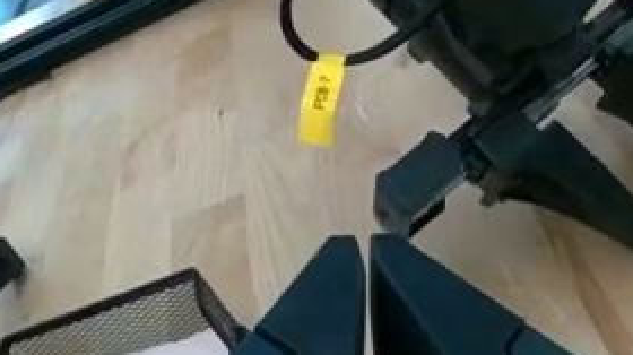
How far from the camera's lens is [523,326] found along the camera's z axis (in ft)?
0.247

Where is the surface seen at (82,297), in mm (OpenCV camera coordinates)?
(-135, 68, 419)

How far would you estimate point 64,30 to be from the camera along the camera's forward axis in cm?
69.7

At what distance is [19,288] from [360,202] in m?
0.224

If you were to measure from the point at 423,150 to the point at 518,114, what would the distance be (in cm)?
4.2

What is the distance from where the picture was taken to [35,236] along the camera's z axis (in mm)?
484

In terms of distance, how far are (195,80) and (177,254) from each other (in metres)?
0.179

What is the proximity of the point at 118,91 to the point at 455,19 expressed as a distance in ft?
1.223

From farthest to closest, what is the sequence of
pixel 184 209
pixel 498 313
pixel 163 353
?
pixel 184 209 → pixel 163 353 → pixel 498 313

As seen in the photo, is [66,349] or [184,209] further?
[184,209]

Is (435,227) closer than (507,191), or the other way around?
(507,191)

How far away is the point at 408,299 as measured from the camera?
0.270 feet

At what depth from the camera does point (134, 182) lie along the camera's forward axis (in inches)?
19.08

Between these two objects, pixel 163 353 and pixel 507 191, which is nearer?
pixel 507 191

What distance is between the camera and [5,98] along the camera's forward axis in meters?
0.665

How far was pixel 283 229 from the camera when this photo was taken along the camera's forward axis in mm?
393

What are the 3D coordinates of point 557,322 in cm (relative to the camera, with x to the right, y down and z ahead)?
(9.4, 5.6, 29.5)

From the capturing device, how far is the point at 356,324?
0.250ft

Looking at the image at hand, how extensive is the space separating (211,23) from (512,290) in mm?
386

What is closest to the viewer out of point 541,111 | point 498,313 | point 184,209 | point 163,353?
point 498,313

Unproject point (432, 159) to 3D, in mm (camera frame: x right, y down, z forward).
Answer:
(48, -8, 306)

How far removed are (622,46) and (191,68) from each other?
357 mm

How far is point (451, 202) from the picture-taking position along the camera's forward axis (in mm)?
362
